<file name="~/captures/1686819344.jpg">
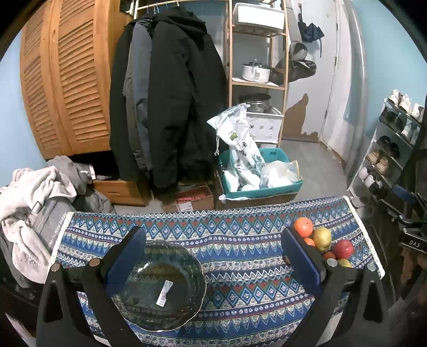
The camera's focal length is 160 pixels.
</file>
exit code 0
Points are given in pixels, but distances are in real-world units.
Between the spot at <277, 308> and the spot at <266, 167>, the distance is 53.4cm.
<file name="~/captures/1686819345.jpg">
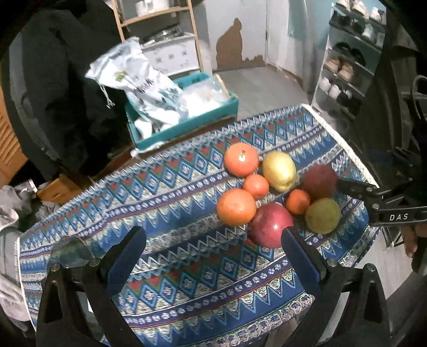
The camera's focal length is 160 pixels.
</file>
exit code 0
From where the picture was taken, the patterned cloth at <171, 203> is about 30.5cm away.
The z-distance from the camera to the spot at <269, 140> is 36.8cm.
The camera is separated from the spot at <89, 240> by 27.4cm.
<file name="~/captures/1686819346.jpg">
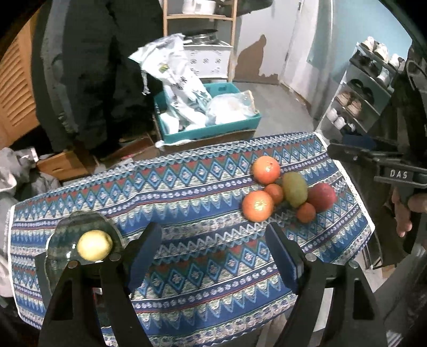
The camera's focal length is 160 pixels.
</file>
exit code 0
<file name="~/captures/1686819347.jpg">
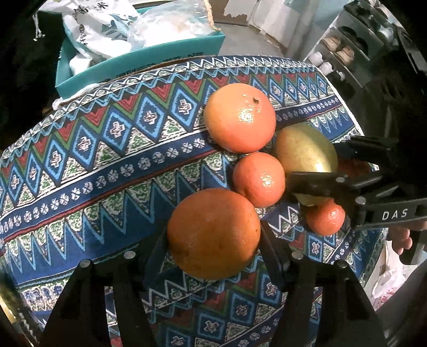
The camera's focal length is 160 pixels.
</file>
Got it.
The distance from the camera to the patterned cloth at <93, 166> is 12.0cm.
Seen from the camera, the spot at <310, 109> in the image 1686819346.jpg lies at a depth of 126.2cm.
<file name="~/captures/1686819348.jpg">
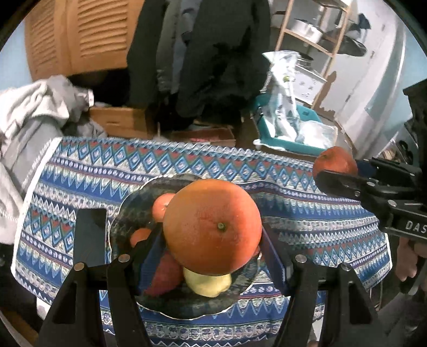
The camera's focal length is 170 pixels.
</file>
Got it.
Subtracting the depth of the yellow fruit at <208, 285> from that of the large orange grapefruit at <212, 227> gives -10.8cm.
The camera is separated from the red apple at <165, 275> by 18.9cm.
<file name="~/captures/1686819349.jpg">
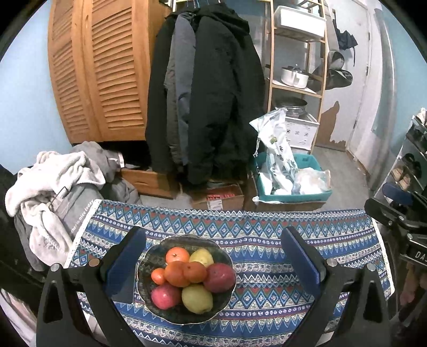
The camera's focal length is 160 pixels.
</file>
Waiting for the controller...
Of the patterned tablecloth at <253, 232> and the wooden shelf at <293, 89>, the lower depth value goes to the patterned tablecloth.
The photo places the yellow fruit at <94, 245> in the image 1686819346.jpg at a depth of 22.1cm.
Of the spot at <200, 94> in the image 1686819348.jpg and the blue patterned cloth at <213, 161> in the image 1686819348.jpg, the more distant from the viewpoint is the spot at <200, 94> in the image 1686819348.jpg.
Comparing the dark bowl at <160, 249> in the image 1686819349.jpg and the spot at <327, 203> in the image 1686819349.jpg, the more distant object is the spot at <327, 203> in the image 1686819349.jpg.
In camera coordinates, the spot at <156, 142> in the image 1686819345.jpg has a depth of 44.3cm.
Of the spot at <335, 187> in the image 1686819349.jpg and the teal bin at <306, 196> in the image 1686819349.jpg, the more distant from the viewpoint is the spot at <335, 187> in the image 1686819349.jpg.
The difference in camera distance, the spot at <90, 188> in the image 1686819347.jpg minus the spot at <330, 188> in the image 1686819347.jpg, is 2.3cm.
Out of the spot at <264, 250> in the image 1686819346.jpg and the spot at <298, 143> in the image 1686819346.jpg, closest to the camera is the spot at <264, 250> in the image 1686819346.jpg.
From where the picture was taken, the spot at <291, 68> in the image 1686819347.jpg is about 21.5cm away.
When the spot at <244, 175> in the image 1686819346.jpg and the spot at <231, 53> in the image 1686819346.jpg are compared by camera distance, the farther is the spot at <231, 53> in the image 1686819346.jpg.
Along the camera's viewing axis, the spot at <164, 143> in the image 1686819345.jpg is 45.6cm out.
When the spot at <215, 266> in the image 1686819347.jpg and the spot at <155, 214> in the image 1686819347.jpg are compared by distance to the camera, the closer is the spot at <215, 266> in the image 1686819347.jpg.
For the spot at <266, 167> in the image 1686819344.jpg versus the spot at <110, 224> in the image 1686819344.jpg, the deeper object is the spot at <266, 167> in the image 1686819344.jpg.
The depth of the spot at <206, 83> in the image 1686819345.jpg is 43.0cm.
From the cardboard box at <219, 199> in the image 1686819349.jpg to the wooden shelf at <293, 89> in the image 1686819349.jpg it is 67.5cm.
